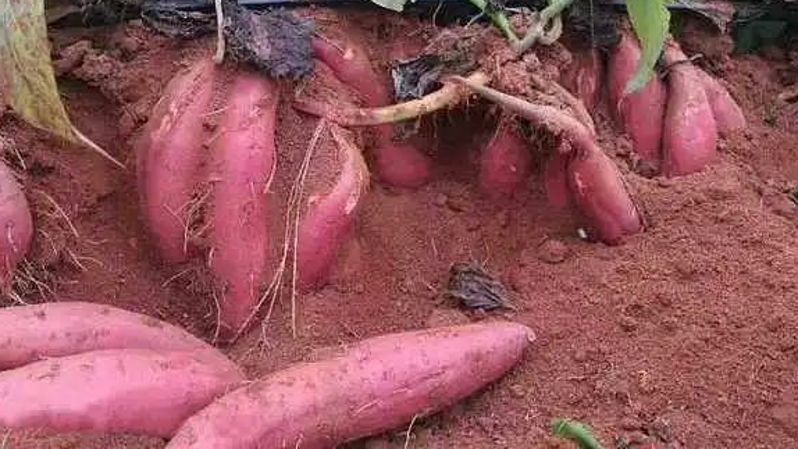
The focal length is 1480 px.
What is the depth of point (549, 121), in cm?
102.7
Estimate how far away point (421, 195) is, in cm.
107.9
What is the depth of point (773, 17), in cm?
124.9
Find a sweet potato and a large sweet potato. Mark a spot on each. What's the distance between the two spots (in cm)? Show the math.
Sweet potato: at (241, 192), depth ≈ 98.6 cm
Large sweet potato: at (174, 157), depth ≈ 99.2 cm
Offset in the image plane ≈ 5.1 cm
Depth offset = 99.2 - 98.6 = 0.6 cm
Straight-line distance = √(offset in the image plane² + depth offset²) = √(5.1² + 0.6²) = 5.1 cm
